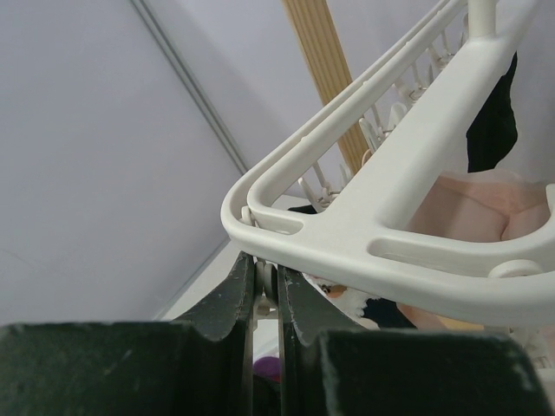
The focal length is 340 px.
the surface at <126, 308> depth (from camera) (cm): 91.4
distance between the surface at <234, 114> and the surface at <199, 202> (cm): 27.3
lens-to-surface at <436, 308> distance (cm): 8.8
